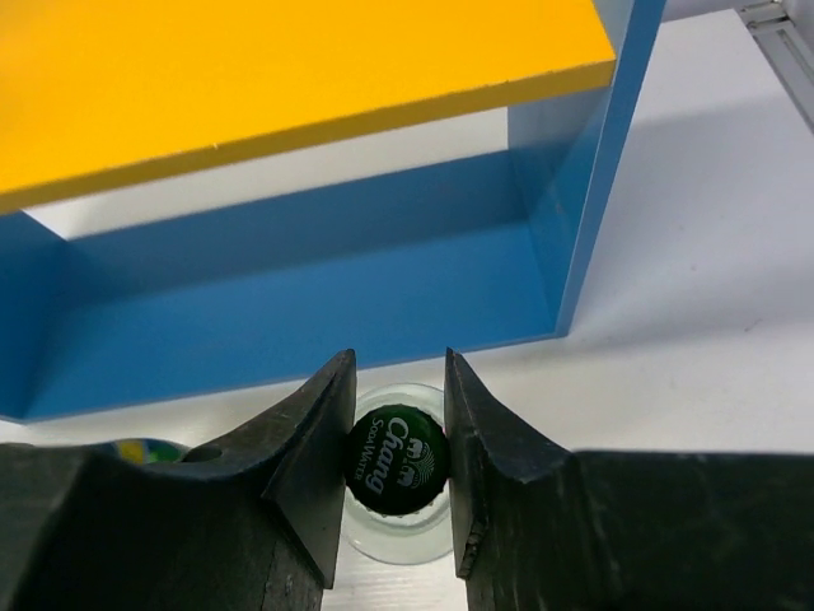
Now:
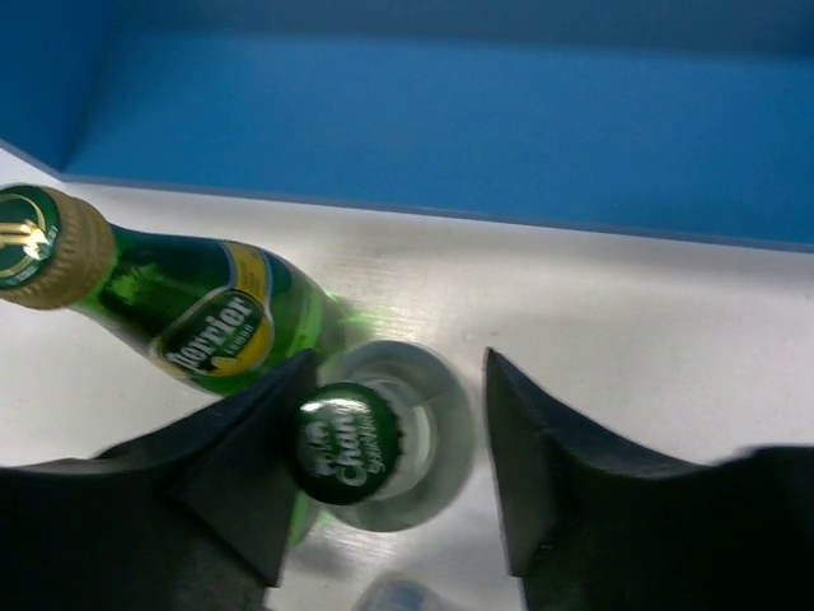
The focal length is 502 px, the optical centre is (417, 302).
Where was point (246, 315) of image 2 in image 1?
hidden
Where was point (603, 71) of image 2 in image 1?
[363, 266]
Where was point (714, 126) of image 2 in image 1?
[433, 283]
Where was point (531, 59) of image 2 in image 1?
[319, 269]
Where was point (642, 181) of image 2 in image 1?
[398, 328]
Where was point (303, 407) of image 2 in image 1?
on the gripper
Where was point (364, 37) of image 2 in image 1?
[215, 280]
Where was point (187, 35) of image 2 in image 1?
[101, 305]
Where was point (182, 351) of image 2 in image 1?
hidden
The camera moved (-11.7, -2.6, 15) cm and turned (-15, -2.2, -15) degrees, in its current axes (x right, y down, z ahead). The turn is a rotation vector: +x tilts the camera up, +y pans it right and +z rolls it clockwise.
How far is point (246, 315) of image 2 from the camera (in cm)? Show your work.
Match in image 1: hidden, so can't triangulate
Depth ≈ 17.3 cm
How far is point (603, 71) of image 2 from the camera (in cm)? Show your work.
Match in image 1: (363, 266)
Lens distortion: small
With the camera's turn undone = (363, 266) rotated by (15, 2.2, 15) degrees = (409, 119)
Disparity in x = 409 - 603 = -194 px
Pixels from centre = 409 - 417 = -8 px
Depth = (focal length × move right - pixels from centre × move ahead) / disparity = (502 × (-11.7) - (-8) × 15) / (-194) = (-5873.4 - (-120)) / (-194) = -5753.4 / (-194) = 29.7 cm
